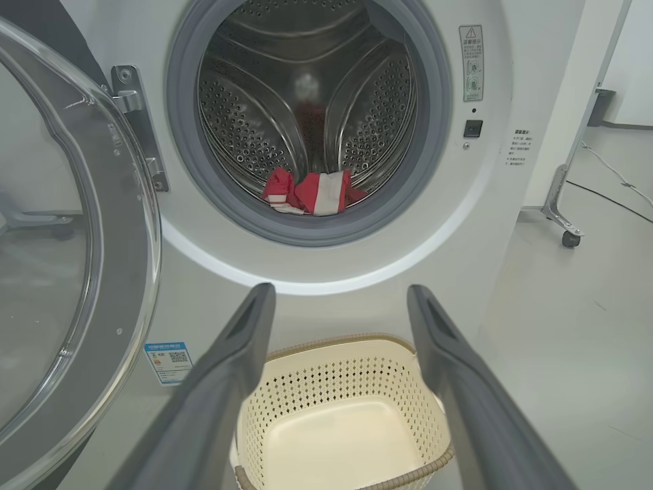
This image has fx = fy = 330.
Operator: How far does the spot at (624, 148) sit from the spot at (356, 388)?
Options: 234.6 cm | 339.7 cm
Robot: 234.6 cm
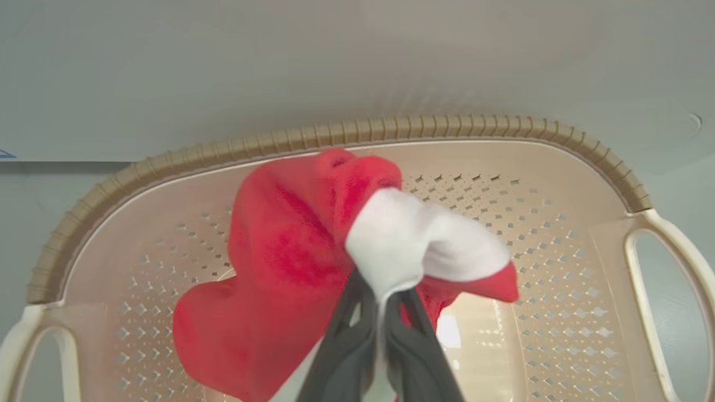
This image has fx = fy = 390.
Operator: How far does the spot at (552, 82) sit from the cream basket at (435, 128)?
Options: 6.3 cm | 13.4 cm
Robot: 6.3 cm
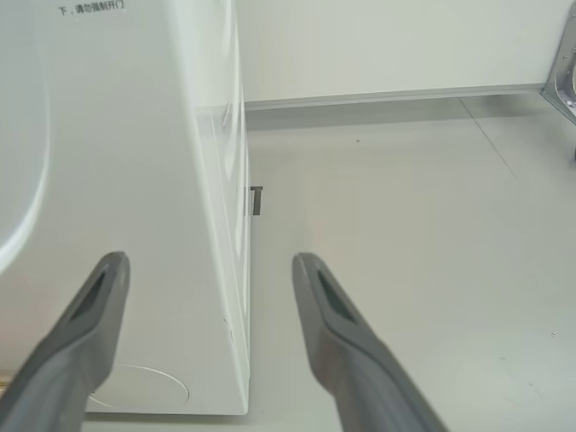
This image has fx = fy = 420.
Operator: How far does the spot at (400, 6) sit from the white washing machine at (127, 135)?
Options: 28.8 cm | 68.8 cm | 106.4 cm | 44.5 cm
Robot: 68.8 cm
